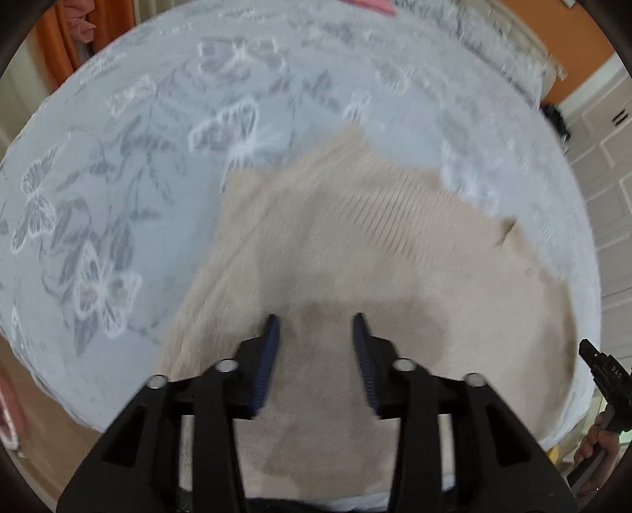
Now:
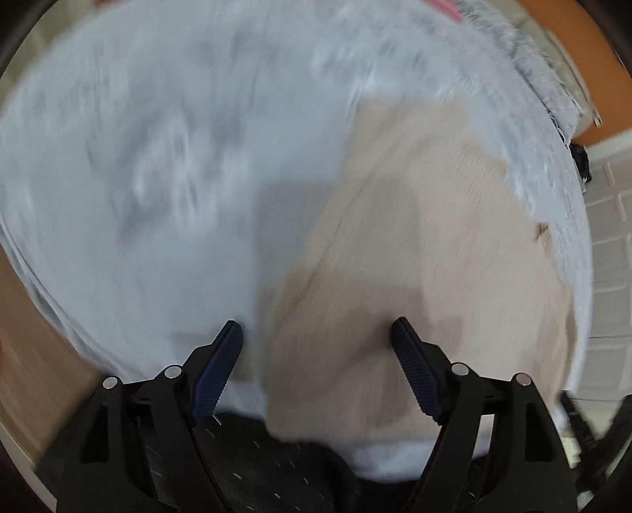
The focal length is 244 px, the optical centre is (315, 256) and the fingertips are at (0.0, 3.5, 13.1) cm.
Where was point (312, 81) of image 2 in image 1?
[191, 165]
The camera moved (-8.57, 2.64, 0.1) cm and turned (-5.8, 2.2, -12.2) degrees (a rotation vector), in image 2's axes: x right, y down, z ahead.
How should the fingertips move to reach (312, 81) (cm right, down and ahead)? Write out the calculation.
Match in image 1: (191, 165)
Lens distortion: too large to triangulate
Depth: about 15.1 cm
Right of the camera: about -0.2 cm
Down from the camera: about -13.4 cm
Offset = (right, down, depth) - fingertips = (-0.2, -13.4, 15.1) - (0.0, 3.5, 13.1) = (-0.2, -16.9, 2.0) cm
If I closed now, would that point be between the fingertips? no
